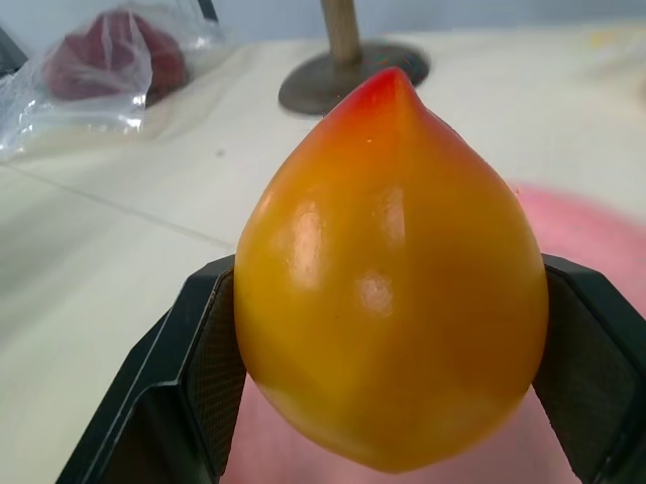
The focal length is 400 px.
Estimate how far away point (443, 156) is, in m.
0.068
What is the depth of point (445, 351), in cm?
6.3
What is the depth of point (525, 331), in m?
0.066
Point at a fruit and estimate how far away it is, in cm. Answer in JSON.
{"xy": [391, 296], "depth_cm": 6.2}
